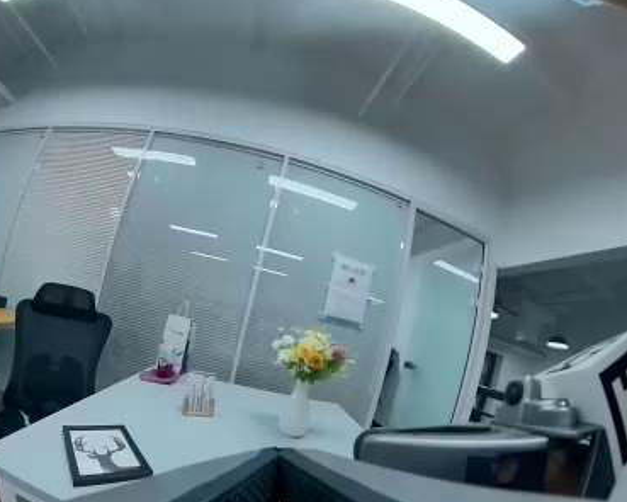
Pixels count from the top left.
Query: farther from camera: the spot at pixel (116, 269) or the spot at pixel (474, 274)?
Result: The spot at pixel (474, 274).
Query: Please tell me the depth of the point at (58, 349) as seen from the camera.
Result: 0.86 m.
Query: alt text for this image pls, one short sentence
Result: A white office table with a vase of flowers and a framed picture, in front of a glass partition.
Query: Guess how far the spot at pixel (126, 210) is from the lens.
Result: 1.72 m.
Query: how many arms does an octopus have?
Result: Eight
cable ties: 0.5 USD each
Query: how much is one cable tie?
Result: One cable tie costs 0.5 USD.
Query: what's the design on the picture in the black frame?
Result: A deer head with antlers
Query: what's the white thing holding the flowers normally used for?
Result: Displaying flowers
